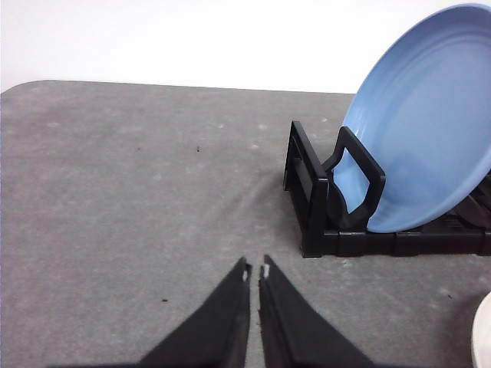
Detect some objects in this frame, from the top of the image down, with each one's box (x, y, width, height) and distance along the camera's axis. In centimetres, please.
- blue plate: [334, 5, 157, 227], 32.2 cm
- black dish rack: [284, 121, 207, 137], 30.9 cm

